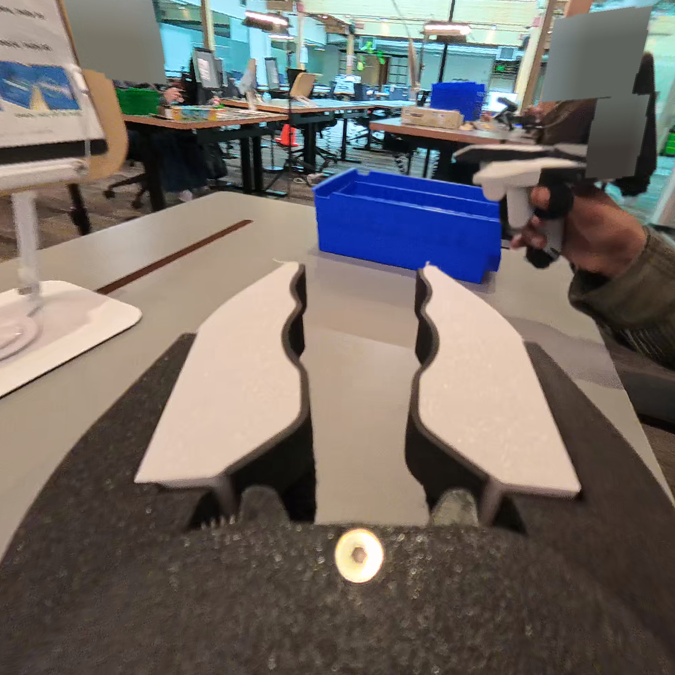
- What's the depth of the grey counter located at (x=203, y=230) in this frame? A rough figure will do.
- Around 26 inches.
- Of the two, the spot at pixel (x=73, y=338) and the spot at pixel (x=320, y=236), which one is farther back?
- The spot at pixel (x=320, y=236) is the farther one.
- How far away from the viewer does the spot at pixel (x=66, y=138) sit? A rough figure will do.
- 13 inches.
- If you measured straight from the grey counter located at (x=203, y=230) to the blue bin located at (x=405, y=231) with a ruler, what would you get? A rough figure will do.
- roughly 14 inches
